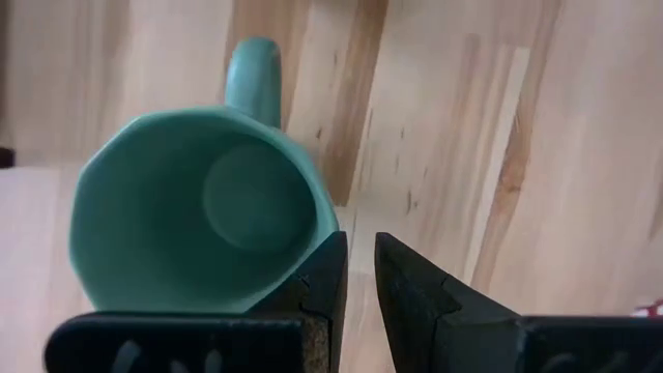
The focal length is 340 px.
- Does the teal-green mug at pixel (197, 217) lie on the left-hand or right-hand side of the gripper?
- Pretty sure it's left.
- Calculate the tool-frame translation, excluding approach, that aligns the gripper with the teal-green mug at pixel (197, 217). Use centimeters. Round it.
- Move 9 cm to the left and 2 cm down.
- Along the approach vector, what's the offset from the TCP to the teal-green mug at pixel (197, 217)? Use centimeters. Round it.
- 7 cm.
